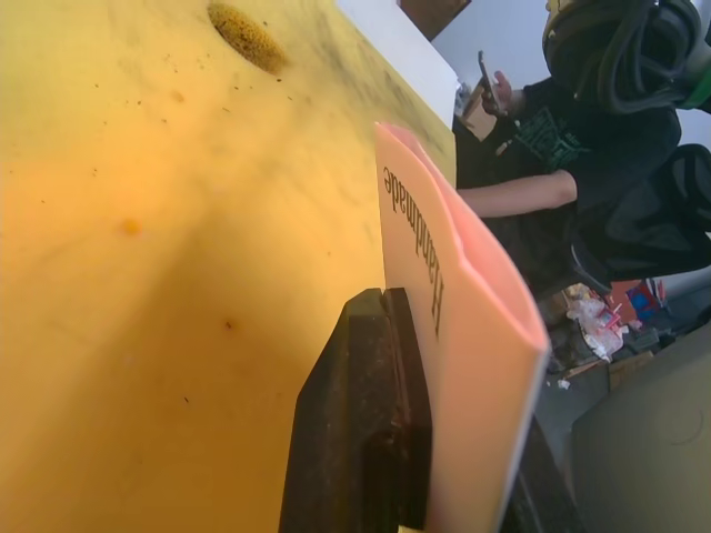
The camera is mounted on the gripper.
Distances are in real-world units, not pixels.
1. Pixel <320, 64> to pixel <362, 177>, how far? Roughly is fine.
79 millimeters
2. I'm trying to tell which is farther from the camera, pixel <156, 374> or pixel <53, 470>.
pixel <156, 374>
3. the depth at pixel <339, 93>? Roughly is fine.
246 millimeters
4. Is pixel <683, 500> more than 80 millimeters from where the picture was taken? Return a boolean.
true
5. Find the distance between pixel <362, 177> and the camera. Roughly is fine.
219 millimeters
